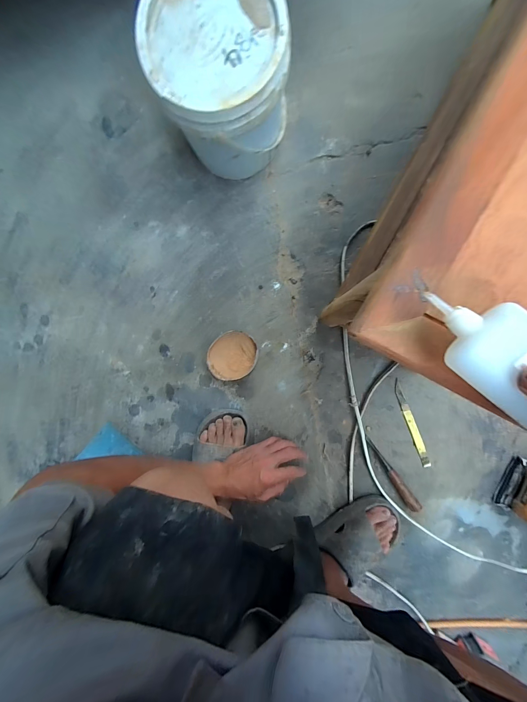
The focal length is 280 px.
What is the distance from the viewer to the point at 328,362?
55.3 centimetres

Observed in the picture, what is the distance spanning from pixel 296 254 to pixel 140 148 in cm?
35.8

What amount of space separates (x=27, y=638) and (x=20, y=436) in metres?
0.649

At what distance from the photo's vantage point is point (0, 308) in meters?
0.587

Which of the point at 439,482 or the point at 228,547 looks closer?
the point at 228,547

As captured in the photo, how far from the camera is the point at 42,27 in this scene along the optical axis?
55.5 centimetres

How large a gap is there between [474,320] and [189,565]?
224 mm

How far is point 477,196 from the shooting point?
0.648ft

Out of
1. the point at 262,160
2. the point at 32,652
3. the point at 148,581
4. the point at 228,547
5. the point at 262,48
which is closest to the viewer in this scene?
the point at 32,652

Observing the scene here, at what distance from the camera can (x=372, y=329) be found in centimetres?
21.0

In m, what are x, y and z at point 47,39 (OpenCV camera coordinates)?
(-0.443, -0.641, 0.567)

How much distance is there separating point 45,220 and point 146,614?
2.246ft

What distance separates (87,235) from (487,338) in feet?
2.156

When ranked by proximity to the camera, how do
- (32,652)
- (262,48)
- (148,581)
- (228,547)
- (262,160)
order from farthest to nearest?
1. (262,160)
2. (262,48)
3. (228,547)
4. (148,581)
5. (32,652)

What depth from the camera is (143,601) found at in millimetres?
145

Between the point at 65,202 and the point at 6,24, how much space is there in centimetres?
36.4

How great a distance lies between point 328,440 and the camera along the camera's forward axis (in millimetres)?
567

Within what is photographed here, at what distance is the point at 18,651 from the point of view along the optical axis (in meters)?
0.116

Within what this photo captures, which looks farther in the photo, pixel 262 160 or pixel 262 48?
pixel 262 160

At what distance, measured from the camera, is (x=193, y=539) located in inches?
6.47

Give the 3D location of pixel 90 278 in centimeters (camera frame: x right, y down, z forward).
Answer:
(-35.2, -14.8, 56.1)

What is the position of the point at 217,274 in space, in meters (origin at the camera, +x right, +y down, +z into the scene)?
(-0.090, -0.150, 0.544)

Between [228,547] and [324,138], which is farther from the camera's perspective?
[324,138]
